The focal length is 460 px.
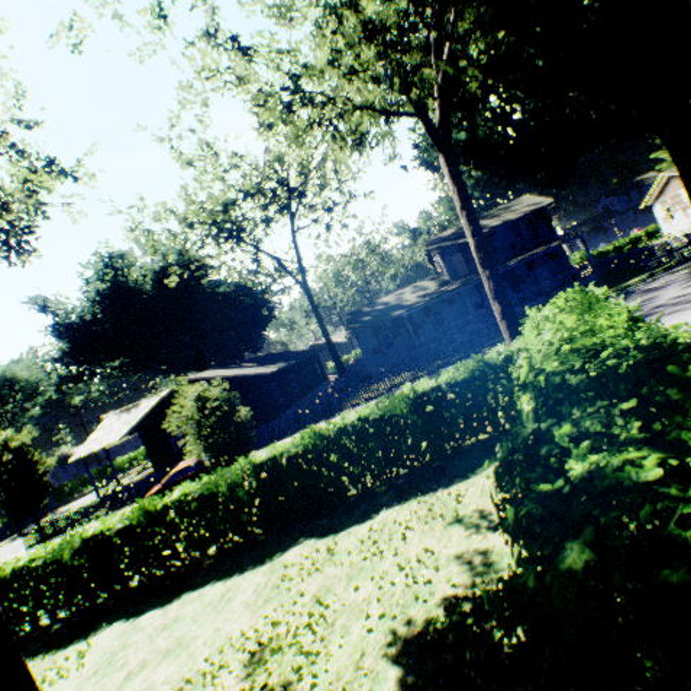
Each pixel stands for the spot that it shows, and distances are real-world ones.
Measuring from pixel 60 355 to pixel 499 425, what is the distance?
58.0 m

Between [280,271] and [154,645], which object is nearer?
[154,645]

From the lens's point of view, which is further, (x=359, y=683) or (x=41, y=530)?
(x=41, y=530)

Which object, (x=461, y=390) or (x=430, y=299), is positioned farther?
(x=430, y=299)

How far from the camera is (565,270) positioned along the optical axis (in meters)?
38.7

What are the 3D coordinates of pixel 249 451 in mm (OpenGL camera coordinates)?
(-3383, -3760, -17678)

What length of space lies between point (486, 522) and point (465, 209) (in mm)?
10786

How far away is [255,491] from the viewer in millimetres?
14446

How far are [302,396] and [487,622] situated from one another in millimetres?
38073

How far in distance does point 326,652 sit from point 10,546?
46.8 m

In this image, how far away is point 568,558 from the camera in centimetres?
208

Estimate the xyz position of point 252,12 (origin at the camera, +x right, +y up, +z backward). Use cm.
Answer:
(-325, 1178, -1582)

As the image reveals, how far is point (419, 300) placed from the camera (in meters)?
40.9

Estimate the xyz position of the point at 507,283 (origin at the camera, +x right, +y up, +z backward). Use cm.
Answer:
(1448, 560, -3966)

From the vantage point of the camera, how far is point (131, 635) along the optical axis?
39.1ft

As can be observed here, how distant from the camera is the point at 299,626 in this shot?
8.57 meters

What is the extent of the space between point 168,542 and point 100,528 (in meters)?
1.98

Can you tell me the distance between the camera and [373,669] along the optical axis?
6613 millimetres

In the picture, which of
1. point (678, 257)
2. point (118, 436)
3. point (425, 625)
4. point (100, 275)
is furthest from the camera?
point (100, 275)

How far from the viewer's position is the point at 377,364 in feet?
138

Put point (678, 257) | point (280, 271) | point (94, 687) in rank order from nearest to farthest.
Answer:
1. point (94, 687)
2. point (678, 257)
3. point (280, 271)

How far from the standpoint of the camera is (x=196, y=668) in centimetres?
897

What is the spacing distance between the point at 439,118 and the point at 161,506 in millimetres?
15463
